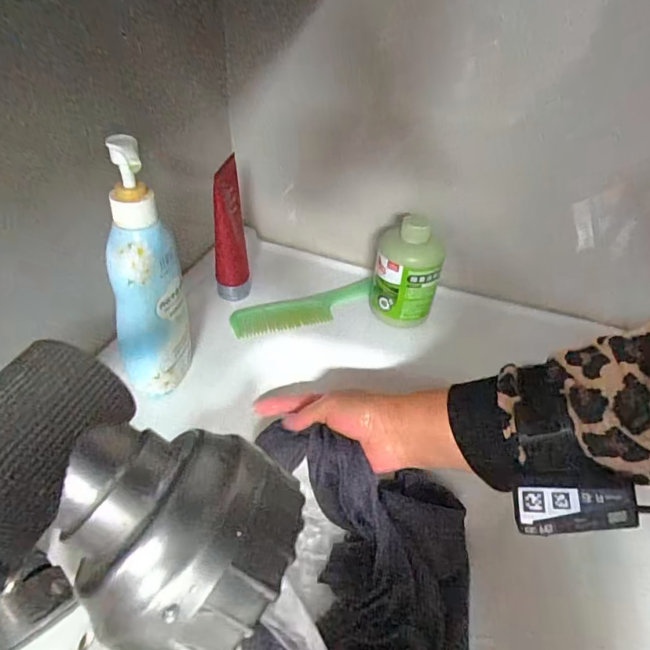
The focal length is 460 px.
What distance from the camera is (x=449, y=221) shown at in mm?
568

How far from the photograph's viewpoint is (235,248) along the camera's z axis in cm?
50.5

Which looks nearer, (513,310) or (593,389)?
(593,389)

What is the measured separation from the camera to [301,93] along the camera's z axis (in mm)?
477

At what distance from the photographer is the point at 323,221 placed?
60.5cm

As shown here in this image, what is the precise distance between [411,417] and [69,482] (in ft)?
1.053

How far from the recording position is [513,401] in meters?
0.332

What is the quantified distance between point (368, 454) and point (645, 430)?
0.206 m

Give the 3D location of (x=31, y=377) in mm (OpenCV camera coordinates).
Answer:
(-63, 11, 99)

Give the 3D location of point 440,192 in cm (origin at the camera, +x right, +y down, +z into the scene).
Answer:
(13.9, -15.9, 55.9)

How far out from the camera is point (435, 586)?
0.401m

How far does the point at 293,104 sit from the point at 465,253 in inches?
10.68

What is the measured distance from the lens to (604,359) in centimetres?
30.7

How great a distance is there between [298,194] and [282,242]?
8.2 cm

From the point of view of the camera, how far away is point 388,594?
1.297 ft

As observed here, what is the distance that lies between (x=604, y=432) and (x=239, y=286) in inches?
14.91

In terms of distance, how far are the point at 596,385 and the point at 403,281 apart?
0.216 meters

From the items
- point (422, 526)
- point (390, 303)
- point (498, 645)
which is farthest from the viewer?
point (390, 303)

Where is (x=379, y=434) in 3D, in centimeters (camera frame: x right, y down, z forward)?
(4.7, 9.4, 39.7)

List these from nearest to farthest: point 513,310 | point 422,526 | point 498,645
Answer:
point 498,645 → point 422,526 → point 513,310

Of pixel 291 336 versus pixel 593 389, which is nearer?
pixel 593 389

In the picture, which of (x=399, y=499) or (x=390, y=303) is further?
(x=390, y=303)

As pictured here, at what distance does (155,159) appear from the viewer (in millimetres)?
467
